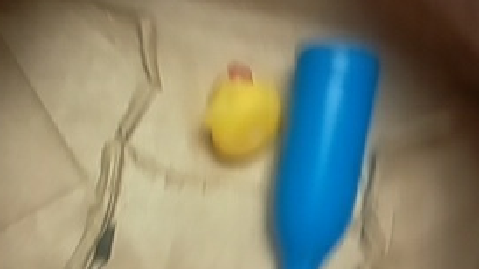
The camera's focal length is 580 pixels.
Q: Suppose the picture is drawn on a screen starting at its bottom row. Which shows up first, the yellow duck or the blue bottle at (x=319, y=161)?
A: The blue bottle
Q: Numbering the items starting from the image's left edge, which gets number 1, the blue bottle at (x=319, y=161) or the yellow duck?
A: The yellow duck
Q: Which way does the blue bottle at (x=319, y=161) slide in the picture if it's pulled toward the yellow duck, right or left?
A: Left
